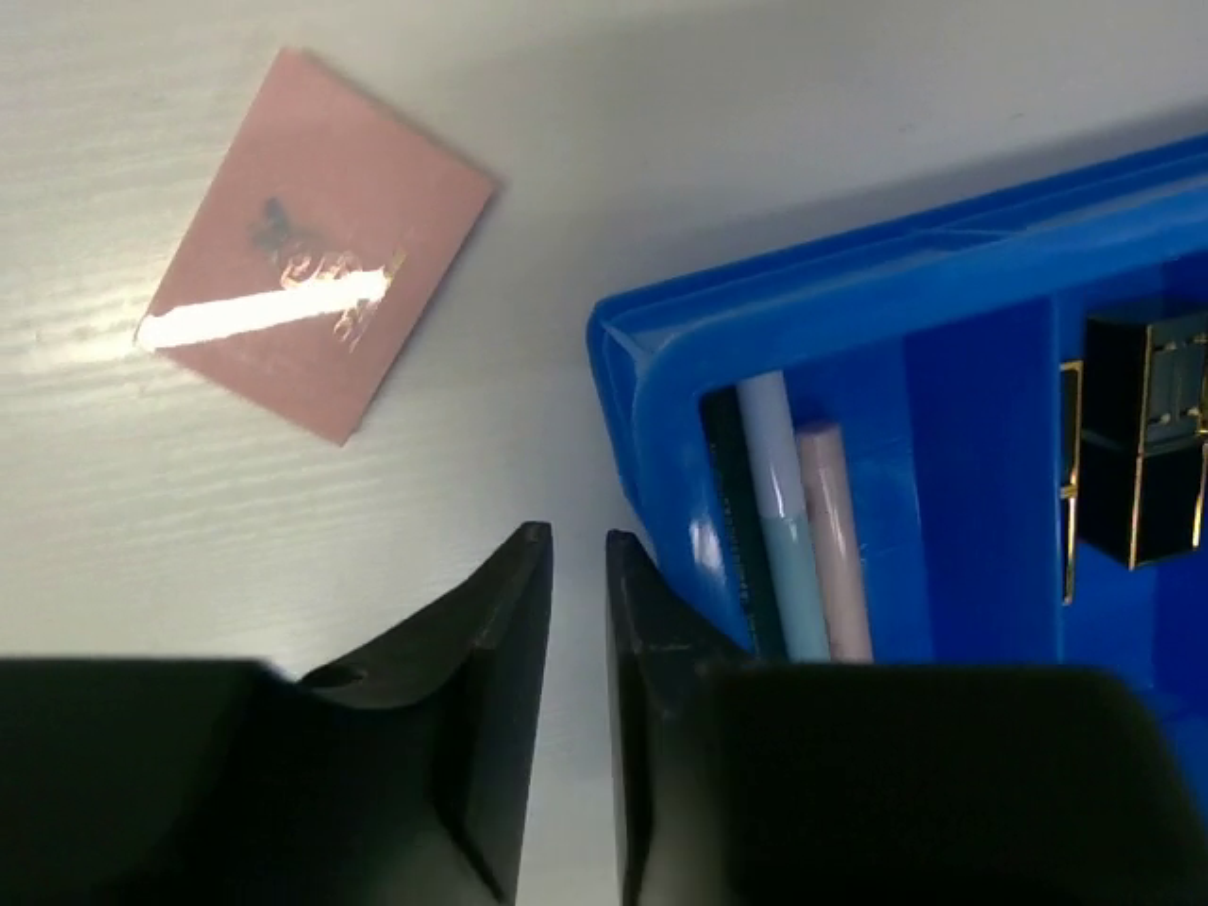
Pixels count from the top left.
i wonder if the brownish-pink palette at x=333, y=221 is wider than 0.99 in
Yes.

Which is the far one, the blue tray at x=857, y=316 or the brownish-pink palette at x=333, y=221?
Farther: the brownish-pink palette

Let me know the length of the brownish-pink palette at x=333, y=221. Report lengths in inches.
About 2.9 in.

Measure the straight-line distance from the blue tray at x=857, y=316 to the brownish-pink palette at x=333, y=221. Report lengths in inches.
Looks like 4.7 in.

